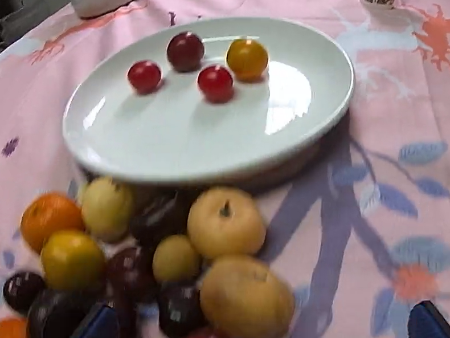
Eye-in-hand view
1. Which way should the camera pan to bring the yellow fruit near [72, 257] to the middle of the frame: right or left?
left
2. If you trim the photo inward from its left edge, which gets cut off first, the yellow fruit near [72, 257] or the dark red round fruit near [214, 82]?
the yellow fruit
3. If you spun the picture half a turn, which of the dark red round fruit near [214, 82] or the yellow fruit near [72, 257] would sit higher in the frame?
the yellow fruit
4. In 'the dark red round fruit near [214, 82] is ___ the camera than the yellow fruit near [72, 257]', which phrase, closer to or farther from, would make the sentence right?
farther from
